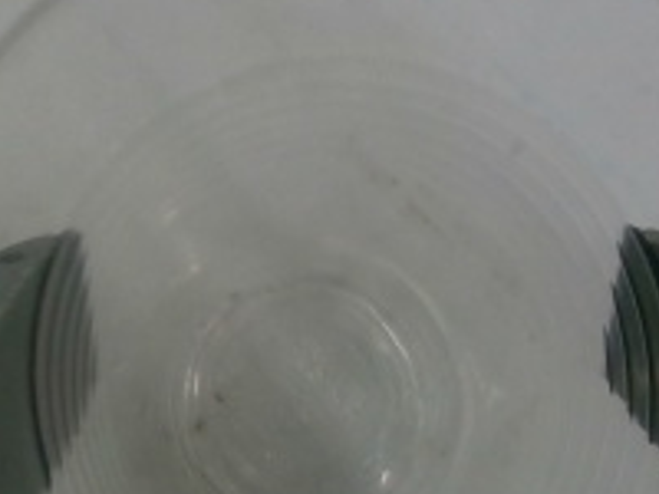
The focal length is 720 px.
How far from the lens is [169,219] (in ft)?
0.479

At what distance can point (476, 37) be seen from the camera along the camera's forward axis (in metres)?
0.166

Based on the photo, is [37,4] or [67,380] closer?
[67,380]

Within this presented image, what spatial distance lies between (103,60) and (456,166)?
80 mm

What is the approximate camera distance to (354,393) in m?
0.140

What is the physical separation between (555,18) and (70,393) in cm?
13.5

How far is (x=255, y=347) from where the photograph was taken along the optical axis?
141 mm

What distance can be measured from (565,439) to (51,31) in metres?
0.138

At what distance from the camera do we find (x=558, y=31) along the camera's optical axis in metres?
0.169

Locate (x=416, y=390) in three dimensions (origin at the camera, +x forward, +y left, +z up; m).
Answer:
(0.142, -0.017, -0.028)

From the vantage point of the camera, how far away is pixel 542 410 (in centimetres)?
14.4

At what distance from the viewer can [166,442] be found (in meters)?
0.134

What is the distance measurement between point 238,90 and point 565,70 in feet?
0.242

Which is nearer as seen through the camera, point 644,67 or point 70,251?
point 70,251

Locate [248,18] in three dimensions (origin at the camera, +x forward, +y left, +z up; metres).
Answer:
(0.161, 0.019, 0.052)

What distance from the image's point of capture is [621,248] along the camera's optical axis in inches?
6.09

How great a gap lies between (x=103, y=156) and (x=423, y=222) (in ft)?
0.225

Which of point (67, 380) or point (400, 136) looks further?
point (400, 136)

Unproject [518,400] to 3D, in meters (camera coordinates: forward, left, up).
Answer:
(0.144, -0.037, -0.030)

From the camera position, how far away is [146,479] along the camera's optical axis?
13.2 cm
